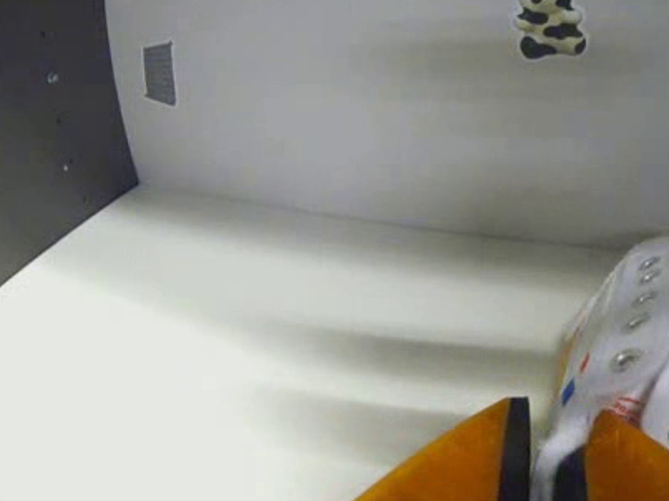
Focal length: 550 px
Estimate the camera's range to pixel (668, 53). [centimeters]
Approximately 19.6 cm
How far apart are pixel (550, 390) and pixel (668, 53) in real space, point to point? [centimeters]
Approximately 18.6 cm
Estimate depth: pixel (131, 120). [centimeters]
Approximately 36.9 cm
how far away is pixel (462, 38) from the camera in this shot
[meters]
Approximately 0.236 m
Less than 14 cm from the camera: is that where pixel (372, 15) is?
No
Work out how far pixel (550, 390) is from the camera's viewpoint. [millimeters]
Approximately 202 mm
